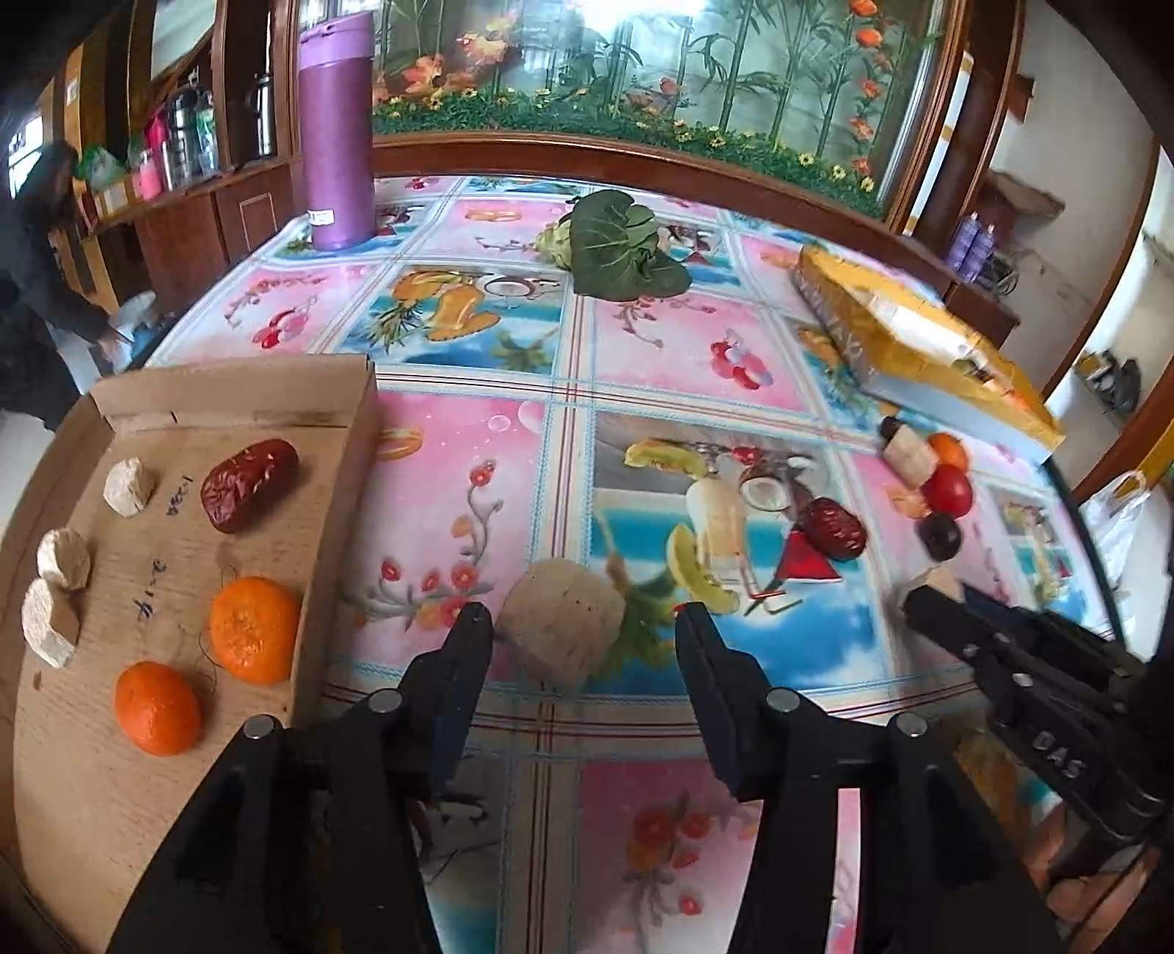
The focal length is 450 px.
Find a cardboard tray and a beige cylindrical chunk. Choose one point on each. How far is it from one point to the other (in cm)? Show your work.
Cardboard tray: at (890, 369), depth ≈ 23.6 cm
Beige cylindrical chunk: at (560, 617), depth ≈ 12.3 cm
Difference in the image plane ≈ 23.5 cm
Depth difference = 23.6 - 12.3 = 11.3 cm
Total distance = sqrt(difference in the image plane^2 + depth difference^2) = sqrt(23.5^2 + 11.3^2) = 26.1 cm
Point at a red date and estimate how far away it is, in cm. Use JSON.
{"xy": [254, 478], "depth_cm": 13.0}
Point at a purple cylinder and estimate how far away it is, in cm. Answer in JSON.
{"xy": [332, 166], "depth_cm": 24.6}
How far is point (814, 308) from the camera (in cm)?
32.0
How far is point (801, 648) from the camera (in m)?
0.147
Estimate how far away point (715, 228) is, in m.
0.385
